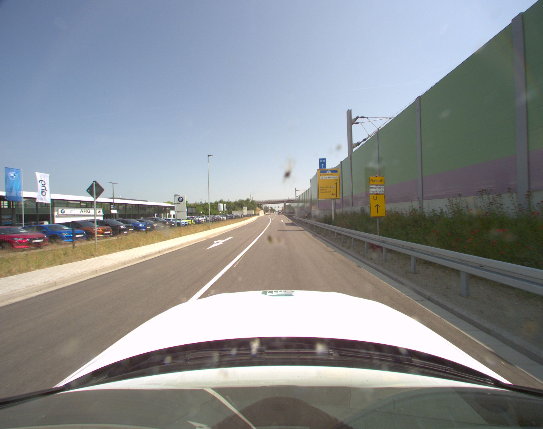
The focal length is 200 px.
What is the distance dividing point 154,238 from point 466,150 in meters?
14.8

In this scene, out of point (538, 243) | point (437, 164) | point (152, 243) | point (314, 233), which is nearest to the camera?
point (538, 243)

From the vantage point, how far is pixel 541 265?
374 cm

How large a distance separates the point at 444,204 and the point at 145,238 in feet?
48.5

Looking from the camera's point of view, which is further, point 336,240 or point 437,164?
point 336,240

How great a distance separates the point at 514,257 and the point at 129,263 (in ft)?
35.1

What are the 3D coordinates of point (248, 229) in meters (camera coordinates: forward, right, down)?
(21.56, -2.85, 1.68)

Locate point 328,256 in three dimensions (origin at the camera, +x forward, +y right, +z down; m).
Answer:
(7.42, 1.94, 1.56)

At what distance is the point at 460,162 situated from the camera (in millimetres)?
7080

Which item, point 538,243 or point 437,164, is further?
point 437,164

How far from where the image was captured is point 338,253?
800 cm

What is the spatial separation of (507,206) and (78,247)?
1427cm

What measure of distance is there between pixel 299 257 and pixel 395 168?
786 centimetres

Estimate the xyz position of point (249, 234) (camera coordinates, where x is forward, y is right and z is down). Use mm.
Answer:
(15615, -1965, 1636)

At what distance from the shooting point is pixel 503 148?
18.8ft

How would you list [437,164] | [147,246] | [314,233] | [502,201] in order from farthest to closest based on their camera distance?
[314,233] > [147,246] > [437,164] > [502,201]

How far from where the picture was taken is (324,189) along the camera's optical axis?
57.3 ft

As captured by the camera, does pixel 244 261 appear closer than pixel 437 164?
Yes

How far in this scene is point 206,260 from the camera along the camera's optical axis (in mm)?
7214

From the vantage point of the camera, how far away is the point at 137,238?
35.7 feet

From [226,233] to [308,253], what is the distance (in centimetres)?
1166

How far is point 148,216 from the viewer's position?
65.2m

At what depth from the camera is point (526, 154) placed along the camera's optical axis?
5.20 meters
